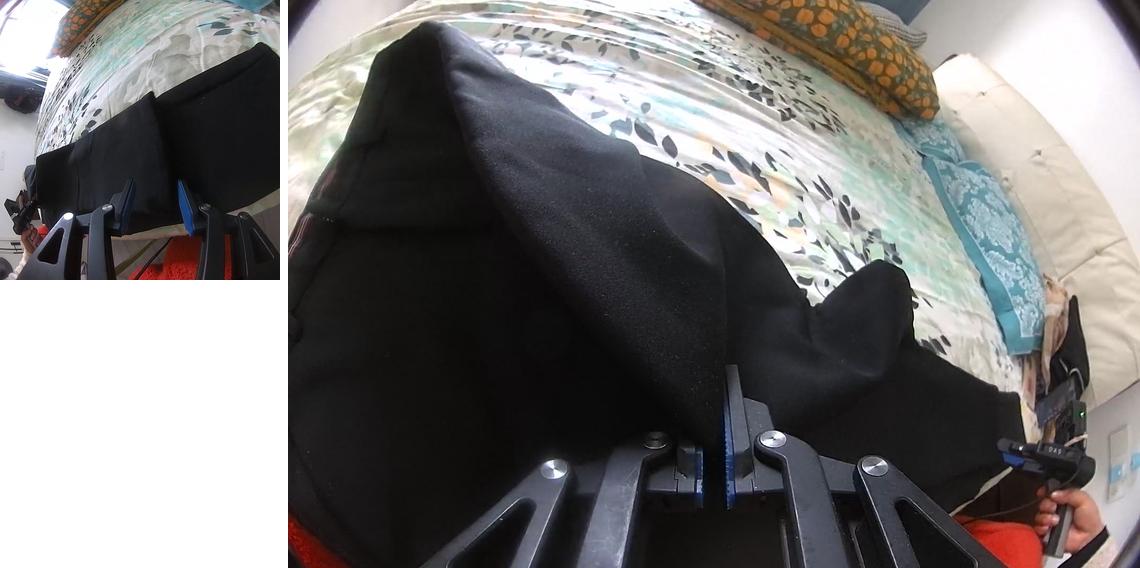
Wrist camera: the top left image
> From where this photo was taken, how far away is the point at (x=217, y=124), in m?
0.107 m
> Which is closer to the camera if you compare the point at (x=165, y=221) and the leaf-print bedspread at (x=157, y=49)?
the point at (x=165, y=221)
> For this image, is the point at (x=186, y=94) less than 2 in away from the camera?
no
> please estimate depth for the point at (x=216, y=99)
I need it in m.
0.109 m
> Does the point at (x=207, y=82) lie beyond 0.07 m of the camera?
yes
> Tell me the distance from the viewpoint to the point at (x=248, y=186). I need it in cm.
8.1 cm
